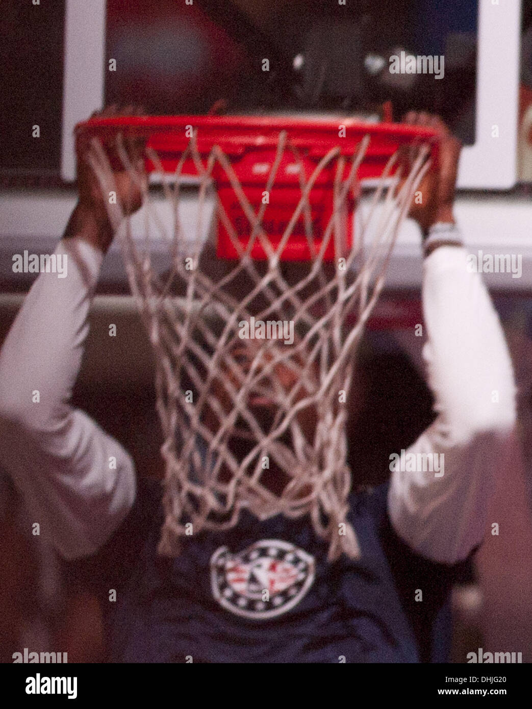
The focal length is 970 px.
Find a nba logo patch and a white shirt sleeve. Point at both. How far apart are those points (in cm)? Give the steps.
Nba logo patch: at (261, 578), depth ≈ 134.8 cm
White shirt sleeve: at (458, 416), depth ≈ 120.3 cm
Difference across the image ≈ 33.9 cm
Depth difference = 134.8 − 120.3 = 14.5 cm
Distance = √(difference across the image² + depth difference²) = √(33.9² + 14.5²) = 36.9 cm
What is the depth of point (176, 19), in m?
1.340
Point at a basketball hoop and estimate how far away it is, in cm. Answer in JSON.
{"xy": [261, 286], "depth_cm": 114.8}
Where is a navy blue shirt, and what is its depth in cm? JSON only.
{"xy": [270, 593], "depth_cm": 134.0}
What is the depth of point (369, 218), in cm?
119.3
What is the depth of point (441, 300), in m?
1.235
